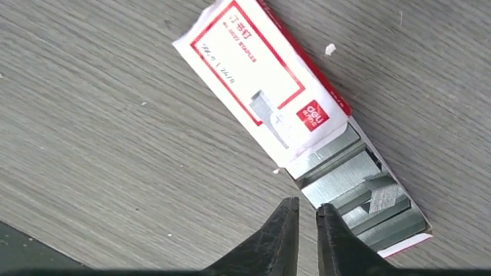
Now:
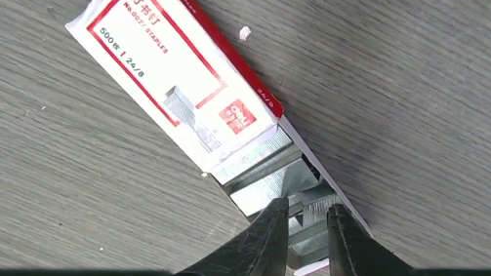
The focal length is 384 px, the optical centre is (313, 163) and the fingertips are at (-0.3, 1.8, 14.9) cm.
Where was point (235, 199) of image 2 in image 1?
[306, 192]
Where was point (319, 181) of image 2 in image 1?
[382, 172]
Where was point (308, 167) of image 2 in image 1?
[373, 160]
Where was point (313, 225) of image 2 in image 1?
[377, 215]
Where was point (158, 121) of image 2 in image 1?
[242, 121]
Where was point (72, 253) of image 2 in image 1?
[143, 237]
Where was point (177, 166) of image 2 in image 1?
[252, 162]
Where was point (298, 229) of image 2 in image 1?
[365, 218]
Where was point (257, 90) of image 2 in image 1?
[330, 92]
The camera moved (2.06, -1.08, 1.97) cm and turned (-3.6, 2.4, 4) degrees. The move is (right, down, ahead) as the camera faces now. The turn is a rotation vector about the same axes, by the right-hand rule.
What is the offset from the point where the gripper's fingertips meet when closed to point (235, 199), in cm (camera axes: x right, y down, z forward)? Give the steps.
Same point in image 1: (306, 192)
Lens distortion: small
Corrected for the turn = (306, 192) rotated by (3.6, -2.4, -4) degrees = (291, 169)
Disparity in x = 291 − 235 = 56 px
Pixels from centre = 291 − 313 = -22 px
Depth = (focal length × move right − pixels from centre × move ahead) / disparity = (384 × 2.06 − (-22) × 1.97) / 56 = (791.04 − (-43.34)) / 56 = 834.38 / 56 = 14.9 cm
Right of the camera = (x − centre x) × depth / focal length = (235 − 313) × 14.9 / 384 = -3.0 cm
Down from the camera = (y − centre y) × depth / focal length = (199 − 163) × 14.9 / 384 = 1.4 cm
Offset = (right, down, depth) − fingertips = (-3.0, 1.4, 14.9) − (-0.3, 1.8, 14.9) = (-2.7, -0.4, 0.0) cm
Is that point where the fingertips would close? maybe
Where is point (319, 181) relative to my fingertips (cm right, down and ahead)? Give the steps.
Same point in image 1: (382, 172)
Lens distortion: small
Corrected for the turn = (382, 172) rotated by (3.6, -2.4, -4) degrees = (365, 144)
Disparity in x = 365 − 319 = 46 px
Pixels from centre = 365 − 313 = 52 px
Depth = (focal length × move right − pixels from centre × move ahead) / disparity = (384 × 2.06 − 52 × 1.97) / 46 = (791.04 − 102.44) / 46 = 688.6 / 46 = 15.0 cm
Right of the camera = (x − centre x) × depth / focal length = (319 − 313) × 15.0 / 384 = 0.2 cm
Down from the camera = (y − centre y) × depth / focal length = (181 − 163) × 15.0 / 384 = 0.7 cm
Offset = (right, down, depth) − fingertips = (0.2, 0.7, 15.0) − (-0.3, 1.8, 14.9) = (0.5, -1.1, 0.1) cm
Is that point where the fingertips would close? maybe
